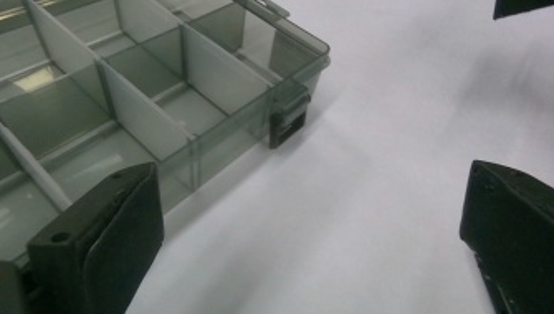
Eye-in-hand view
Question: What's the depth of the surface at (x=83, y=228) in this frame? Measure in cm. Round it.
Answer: 6cm

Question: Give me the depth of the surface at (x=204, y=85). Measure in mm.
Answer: 207mm

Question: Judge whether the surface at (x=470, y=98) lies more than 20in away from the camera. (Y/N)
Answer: N

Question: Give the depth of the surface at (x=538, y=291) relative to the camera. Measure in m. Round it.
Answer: 0.07m

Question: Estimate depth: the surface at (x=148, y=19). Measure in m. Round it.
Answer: 0.21m

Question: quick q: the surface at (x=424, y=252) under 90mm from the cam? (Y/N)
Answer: N

